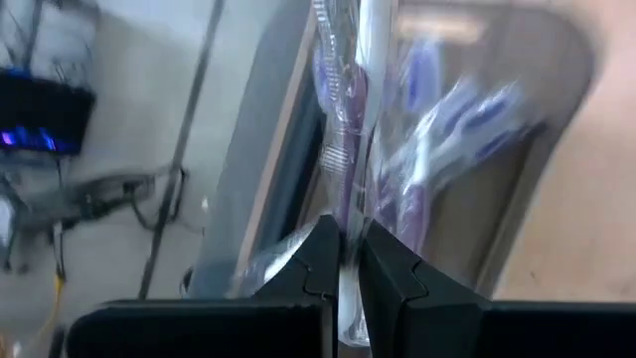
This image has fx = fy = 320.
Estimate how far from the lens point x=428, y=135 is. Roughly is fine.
approximately 16 cm
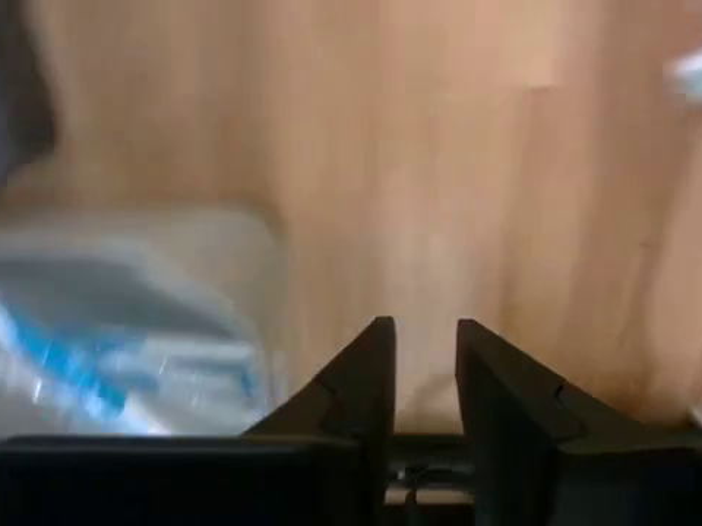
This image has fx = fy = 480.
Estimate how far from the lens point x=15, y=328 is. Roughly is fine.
approximately 24 cm
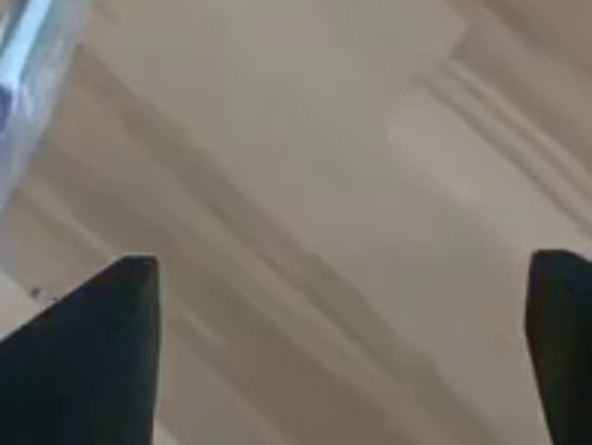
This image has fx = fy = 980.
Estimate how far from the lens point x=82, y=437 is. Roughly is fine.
approximately 8 cm
